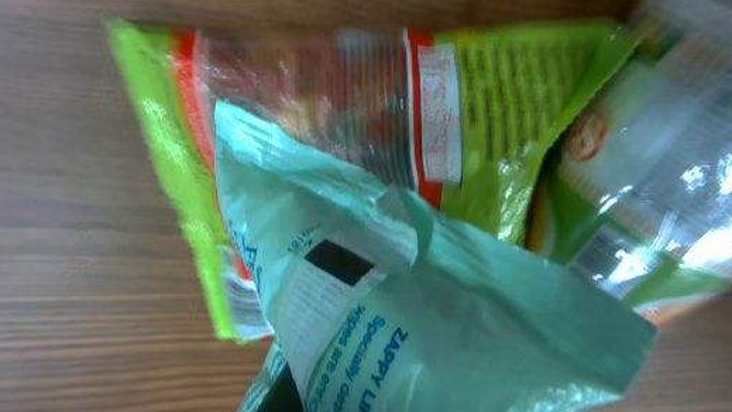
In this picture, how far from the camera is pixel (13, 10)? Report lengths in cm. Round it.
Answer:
roughly 15 centimeters
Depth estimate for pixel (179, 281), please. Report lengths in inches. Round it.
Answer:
roughly 9 inches
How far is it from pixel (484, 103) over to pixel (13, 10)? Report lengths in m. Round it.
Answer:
roughly 0.17 meters
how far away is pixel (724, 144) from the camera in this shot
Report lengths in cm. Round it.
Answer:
roughly 14 centimeters
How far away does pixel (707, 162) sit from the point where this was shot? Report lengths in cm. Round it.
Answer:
roughly 14 centimeters
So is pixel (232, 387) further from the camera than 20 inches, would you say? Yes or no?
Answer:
no
